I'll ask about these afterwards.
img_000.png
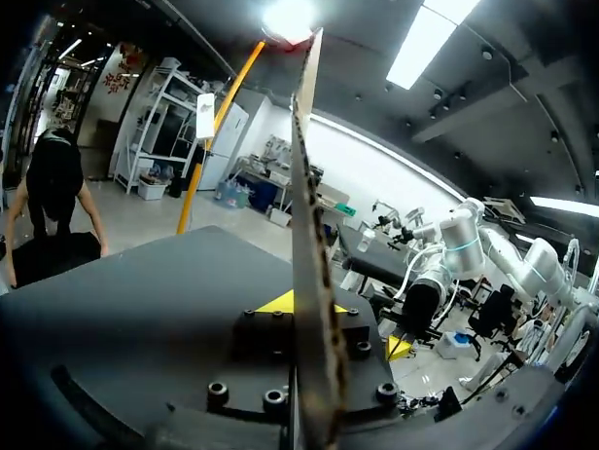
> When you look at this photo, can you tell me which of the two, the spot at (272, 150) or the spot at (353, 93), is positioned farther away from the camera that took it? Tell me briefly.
Farther: the spot at (272, 150)
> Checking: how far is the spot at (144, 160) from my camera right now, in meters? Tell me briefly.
Somewhere near 2.12 metres.
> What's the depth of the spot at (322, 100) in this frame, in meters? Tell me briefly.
Roughly 4.18 metres from the viewpoint.
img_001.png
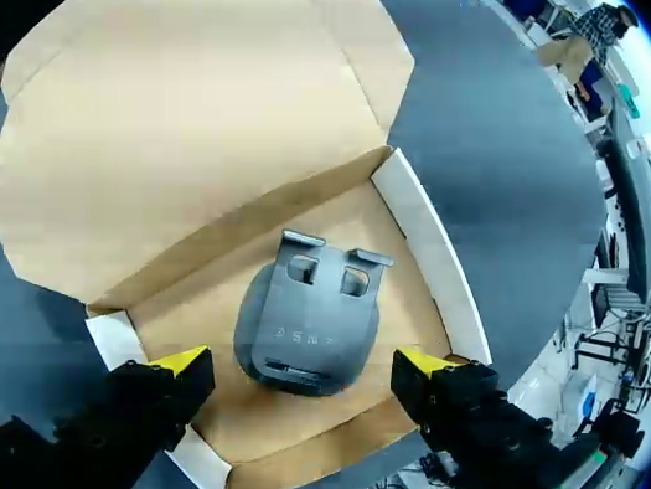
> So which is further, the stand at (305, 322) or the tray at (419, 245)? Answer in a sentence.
The tray is deeper.
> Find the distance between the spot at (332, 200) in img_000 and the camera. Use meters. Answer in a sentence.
I'd estimate 4.55 metres.
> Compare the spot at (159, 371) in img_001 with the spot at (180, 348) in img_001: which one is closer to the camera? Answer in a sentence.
The spot at (159, 371) in img_001 sits closer.
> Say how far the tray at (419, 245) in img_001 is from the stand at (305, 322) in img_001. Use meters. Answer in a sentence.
The distance is about 0.08 metres.
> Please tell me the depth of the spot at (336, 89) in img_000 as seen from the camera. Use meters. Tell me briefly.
Around 3.62 metres.
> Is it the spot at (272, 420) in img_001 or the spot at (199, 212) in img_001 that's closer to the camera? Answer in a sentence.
The spot at (199, 212) in img_001 is nearer.
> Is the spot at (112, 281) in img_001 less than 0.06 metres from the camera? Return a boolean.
false
